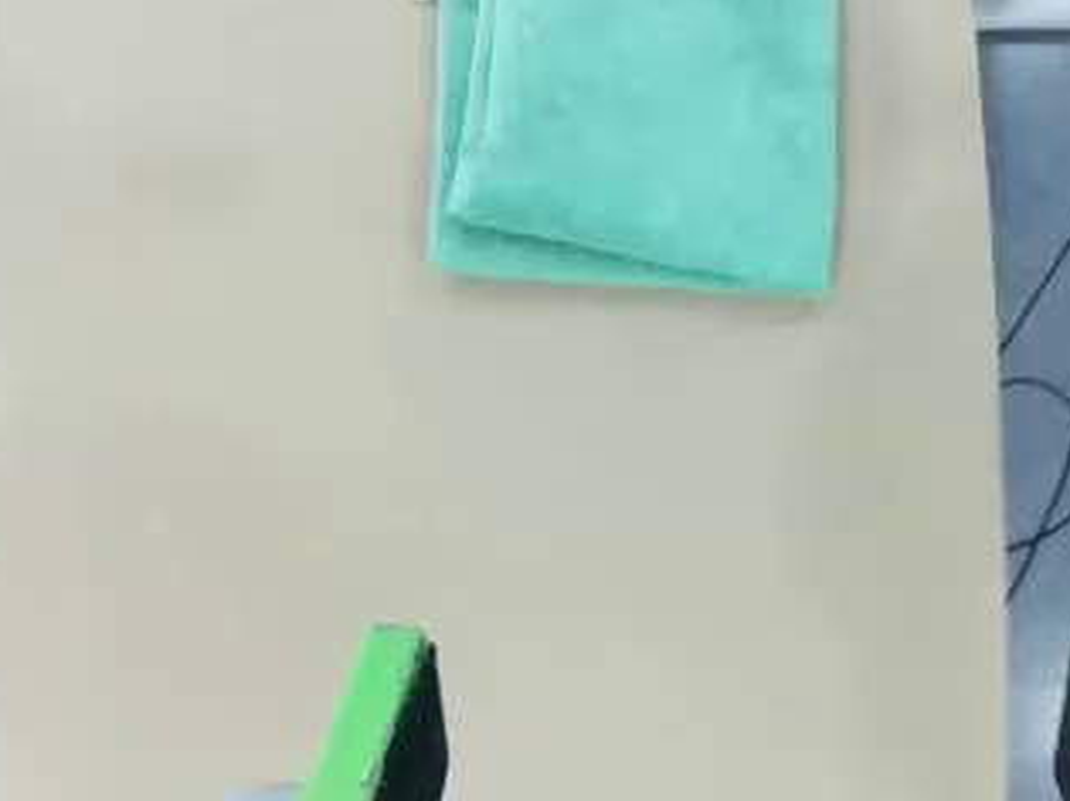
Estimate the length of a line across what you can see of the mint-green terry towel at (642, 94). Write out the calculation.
Real size ≈ 18.3 cm
Endpoints: (440, 88), (837, 101)
Size in the image = √((837 - 440)² + (101 - 88)²) = 397 px
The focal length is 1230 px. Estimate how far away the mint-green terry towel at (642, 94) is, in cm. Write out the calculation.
Distance from the camera = focal length × real size / size in the image = 1230 × 18.3 / 397 = 56.7 cm
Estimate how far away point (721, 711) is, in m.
0.532
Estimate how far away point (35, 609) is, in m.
0.529
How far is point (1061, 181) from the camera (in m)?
1.477
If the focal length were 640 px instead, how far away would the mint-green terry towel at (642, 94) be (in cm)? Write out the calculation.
Distance from the camera = focal length × real size / size in the image = 640 × 18.3 / 397 = 29.5 cm
